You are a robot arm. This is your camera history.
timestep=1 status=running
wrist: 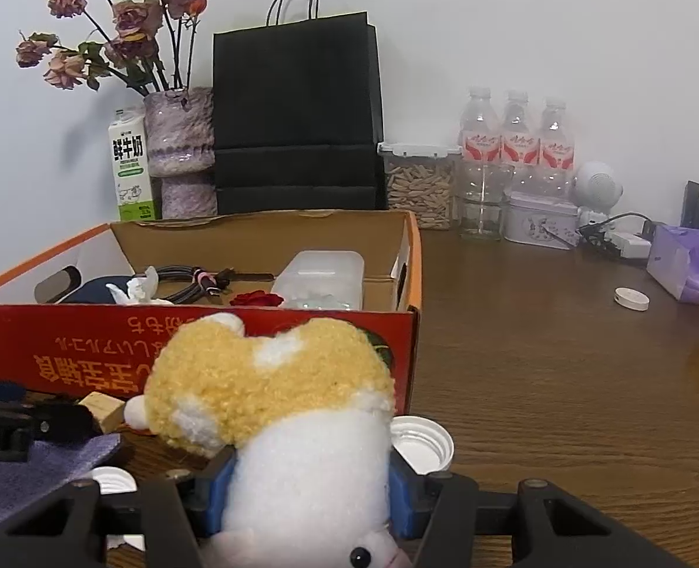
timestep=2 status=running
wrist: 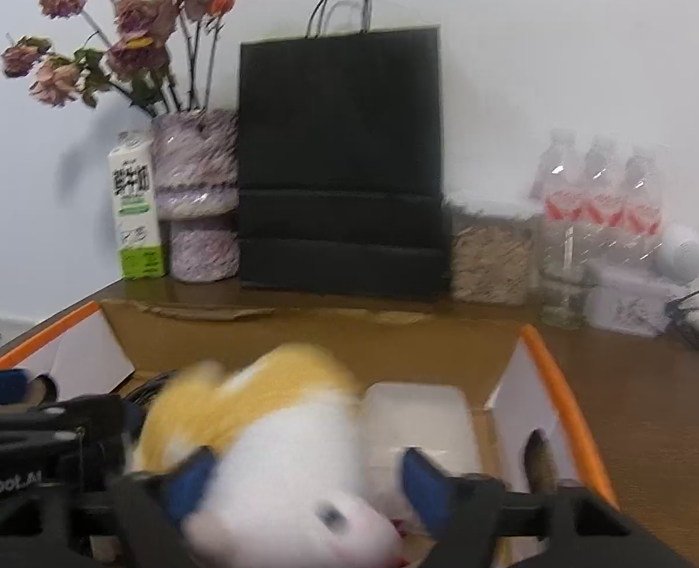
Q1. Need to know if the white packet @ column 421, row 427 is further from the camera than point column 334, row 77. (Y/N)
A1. N

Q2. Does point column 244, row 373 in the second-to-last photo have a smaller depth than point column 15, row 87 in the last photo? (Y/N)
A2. Y

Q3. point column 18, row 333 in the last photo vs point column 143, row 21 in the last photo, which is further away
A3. Point column 18, row 333 in the last photo

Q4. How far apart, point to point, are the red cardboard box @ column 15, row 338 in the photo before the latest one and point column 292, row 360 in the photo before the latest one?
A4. 0.221 m

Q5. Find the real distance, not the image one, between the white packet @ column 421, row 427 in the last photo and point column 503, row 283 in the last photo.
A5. 0.337 m

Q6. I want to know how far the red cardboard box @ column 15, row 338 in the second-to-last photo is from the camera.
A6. 0.228 m

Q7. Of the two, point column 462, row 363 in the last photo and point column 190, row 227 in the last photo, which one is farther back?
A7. Point column 190, row 227 in the last photo

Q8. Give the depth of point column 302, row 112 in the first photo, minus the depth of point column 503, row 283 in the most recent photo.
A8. 0.108 m

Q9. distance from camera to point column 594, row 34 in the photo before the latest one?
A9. 0.566 m

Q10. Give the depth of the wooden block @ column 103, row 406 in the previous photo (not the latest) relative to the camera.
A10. 0.219 m

